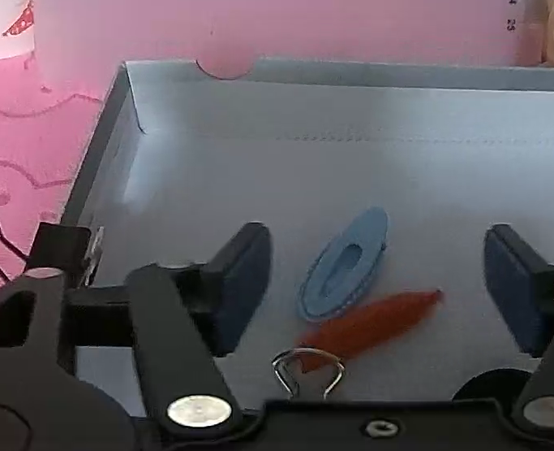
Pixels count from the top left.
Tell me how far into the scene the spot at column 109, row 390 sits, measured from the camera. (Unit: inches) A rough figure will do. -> I'd estimate 6 in.
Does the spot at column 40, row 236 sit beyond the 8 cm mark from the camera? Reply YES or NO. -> YES
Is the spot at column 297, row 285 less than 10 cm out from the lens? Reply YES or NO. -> NO
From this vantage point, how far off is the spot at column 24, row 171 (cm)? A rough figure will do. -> Around 22 cm.
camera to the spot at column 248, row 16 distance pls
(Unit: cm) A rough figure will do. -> Roughly 24 cm from the viewpoint.
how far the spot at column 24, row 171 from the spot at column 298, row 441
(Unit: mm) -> Estimated: 190 mm.
